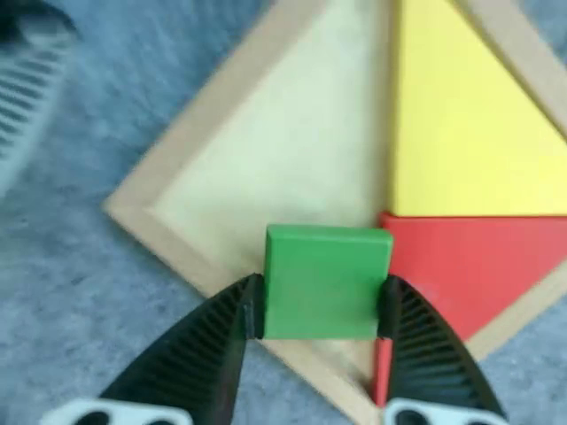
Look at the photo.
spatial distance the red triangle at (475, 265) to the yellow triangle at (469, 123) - 4 cm
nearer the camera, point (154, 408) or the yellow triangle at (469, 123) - point (154, 408)
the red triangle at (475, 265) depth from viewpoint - 12 cm
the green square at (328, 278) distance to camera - 11 cm
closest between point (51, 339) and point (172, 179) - point (172, 179)
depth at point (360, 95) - 12 cm
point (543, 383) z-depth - 14 cm
